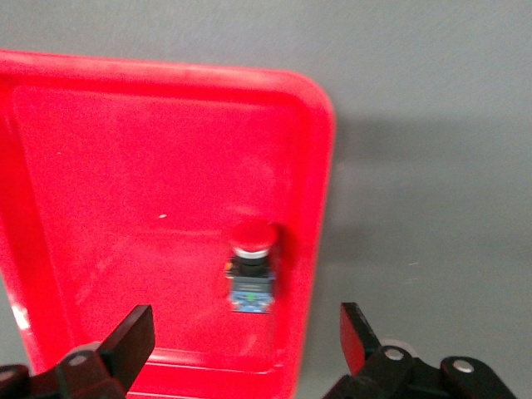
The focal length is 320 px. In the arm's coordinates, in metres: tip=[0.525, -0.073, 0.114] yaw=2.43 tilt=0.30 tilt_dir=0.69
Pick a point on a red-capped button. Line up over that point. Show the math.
Red-capped button: at (252, 236)
Going straight down, the gripper lands at: (262, 231)
Error right in the image ~ -0.007 m
Error up in the image ~ -0.004 m
Image right, in the arm's axes = (cos(yaw), sin(yaw)) = (cos(2.43), sin(2.43)) = (-0.757, 0.653)
Image up, in the arm's axes = (-sin(yaw), cos(yaw)) = (-0.653, -0.757)
Move = error right * image right + error up * image up = -0.007 * (-0.757, 0.653) + (-0.004) * (-0.653, -0.757) = (0.008, -0.002) m
New position = tip + move = (0.525, -0.073) + (0.008, -0.002) = (0.533, -0.075) m
Length of the move = sqrt(0.008**2 + (-0.002)**2) = 0.008 m
Lined up to begin with (within 0.02 m)? 0.008 < 0.02, so yes
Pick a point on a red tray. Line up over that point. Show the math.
Red tray: at (134, 161)
Going straight down, the gripper lands at: (262, 231)
Error right in the image ~ -0.102 m
Error up in the image ~ 0.056 m
Image right, in the arm's axes = (cos(yaw), sin(yaw)) = (cos(2.43), sin(2.43)) = (-0.757, 0.653)
Image up, in the arm's axes = (-sin(yaw), cos(yaw)) = (-0.653, -0.757)
Move = error right * image right + error up * image up = -0.102 * (-0.757, 0.653) + 0.056 * (-0.653, -0.757) = (0.041, -0.109) m
New position = tip + move = (0.525, -0.073) + (0.041, -0.109) = (0.566, -0.182) m
Length of the move = sqrt(0.041**2 + (-0.109)**2) = 0.116 m
Lined up to begin with (within 0.02 m)? 0.116 >= 0.02, so no
